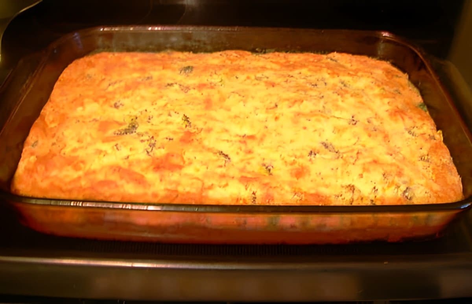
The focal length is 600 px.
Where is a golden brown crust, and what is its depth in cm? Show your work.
Position in the image: (236, 133)
Edges: (31, 130), (441, 137)
Span in the image = sqrt((441 - 31)**2 + (137 - 130)**2) = 410 px
Physical span ~ 31.5 cm
Depth = focal length * physical span / span in the image = 600 * 31.5 / 410 = 46.1 cm
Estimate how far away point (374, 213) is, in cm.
38.4
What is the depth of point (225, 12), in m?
0.577
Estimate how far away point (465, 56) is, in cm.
53.9
